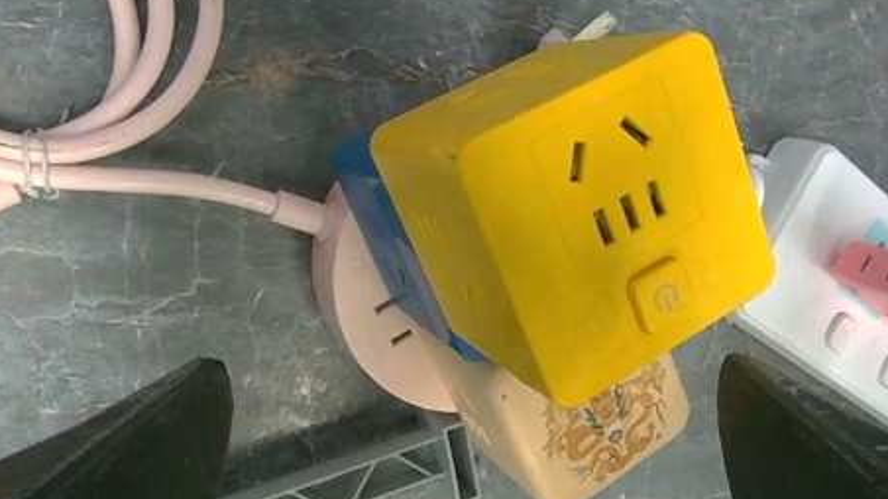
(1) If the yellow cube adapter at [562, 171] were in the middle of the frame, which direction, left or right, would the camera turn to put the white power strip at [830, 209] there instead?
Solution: right
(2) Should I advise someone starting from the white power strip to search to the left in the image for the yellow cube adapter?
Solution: yes
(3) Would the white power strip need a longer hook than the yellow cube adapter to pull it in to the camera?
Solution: yes
